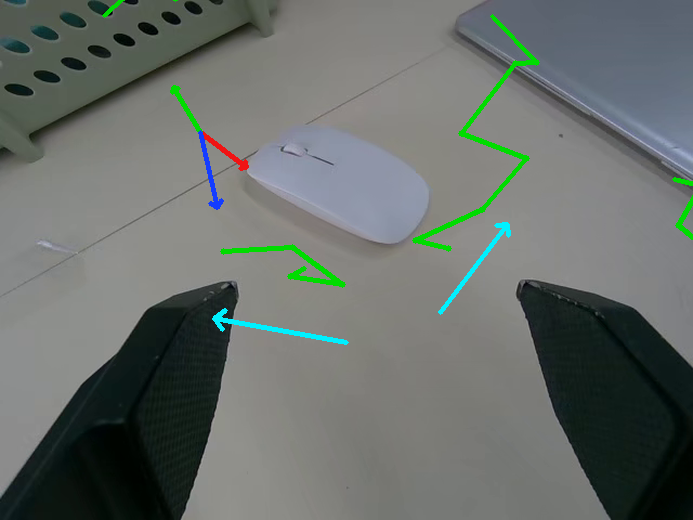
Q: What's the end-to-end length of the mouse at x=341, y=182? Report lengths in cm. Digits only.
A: 11.3
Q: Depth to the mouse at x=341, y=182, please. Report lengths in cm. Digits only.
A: 26.5
